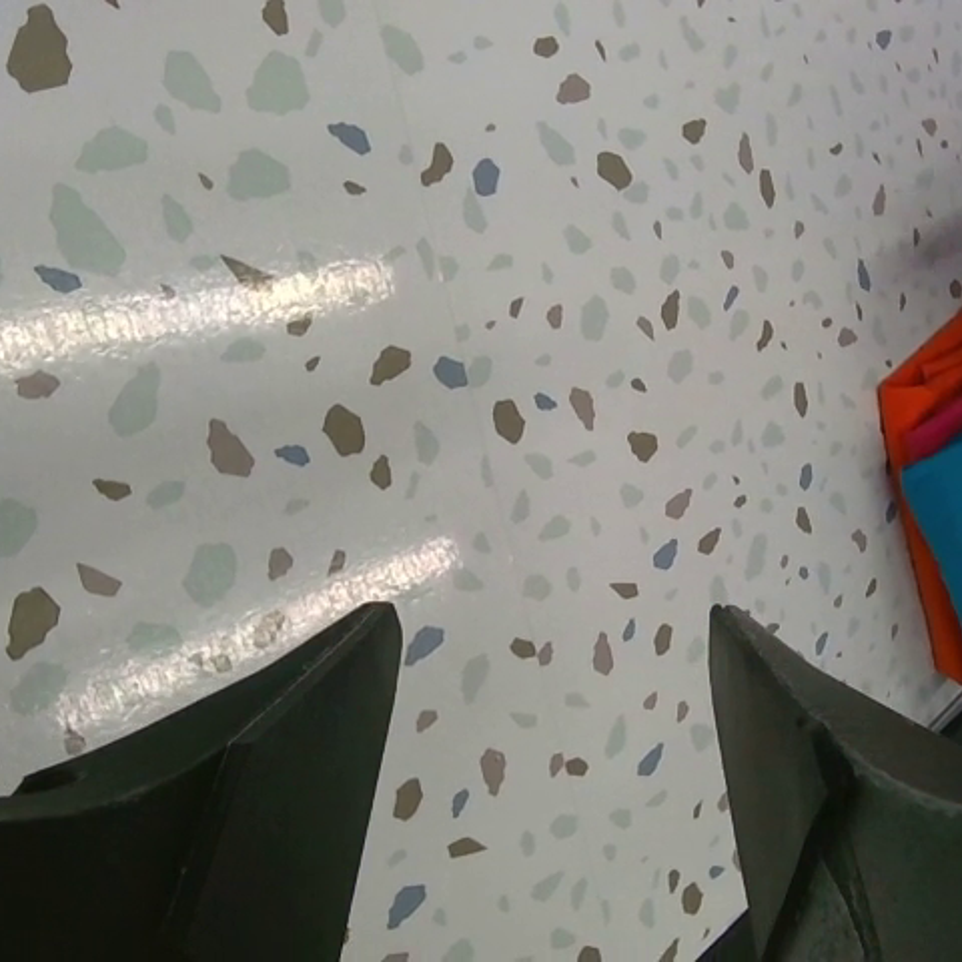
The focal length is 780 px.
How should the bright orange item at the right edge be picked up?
Pinch a loose fold gently and lift slowly so the layers stay together.

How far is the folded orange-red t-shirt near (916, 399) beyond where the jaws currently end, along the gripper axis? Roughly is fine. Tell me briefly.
Looks like 291 mm.

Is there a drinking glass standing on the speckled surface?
No, there is no drinking glass on the surface.

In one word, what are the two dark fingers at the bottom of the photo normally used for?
Gripping

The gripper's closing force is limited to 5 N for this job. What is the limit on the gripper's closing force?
The closing force is limited to 5 N.

